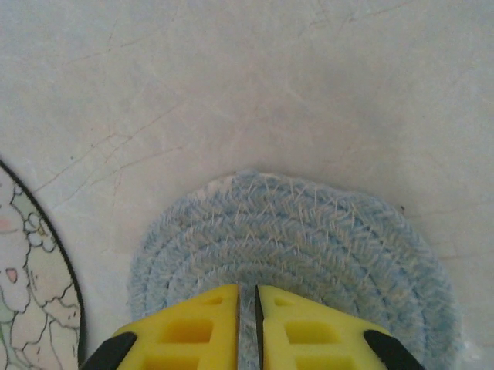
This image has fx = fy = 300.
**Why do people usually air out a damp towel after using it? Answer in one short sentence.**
They do it so the towel dries and doesn't start to smell musty.

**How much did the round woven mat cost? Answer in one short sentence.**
I can't tell its price from the photo.

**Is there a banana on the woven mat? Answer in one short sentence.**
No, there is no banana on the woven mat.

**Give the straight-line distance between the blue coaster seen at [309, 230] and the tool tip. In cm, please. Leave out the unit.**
2.9

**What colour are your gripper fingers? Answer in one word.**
Yellow

